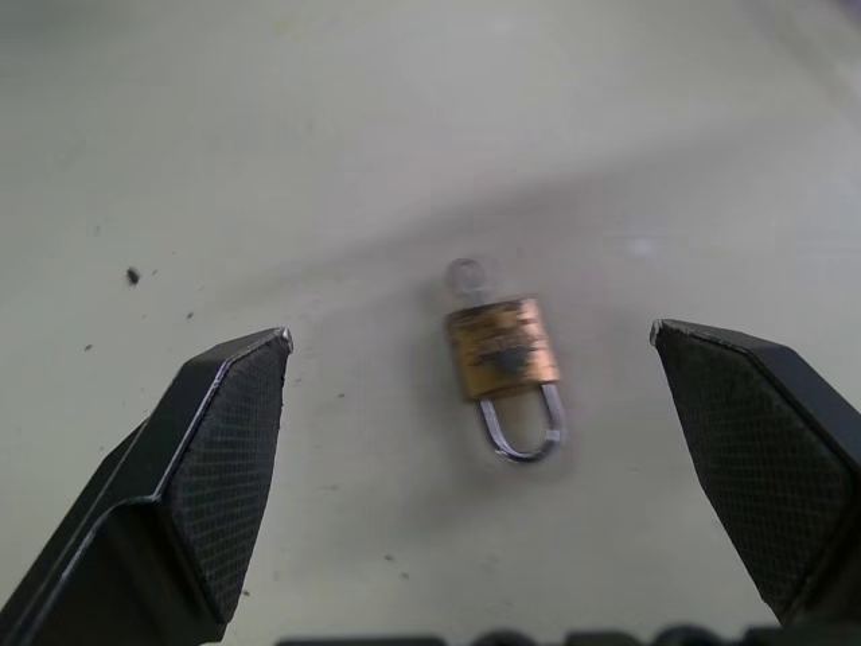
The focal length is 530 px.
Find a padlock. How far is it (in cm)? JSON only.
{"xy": [501, 343], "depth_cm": 11.5}
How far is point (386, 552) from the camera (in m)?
0.101
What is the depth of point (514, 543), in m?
0.102
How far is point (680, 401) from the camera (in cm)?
9.4
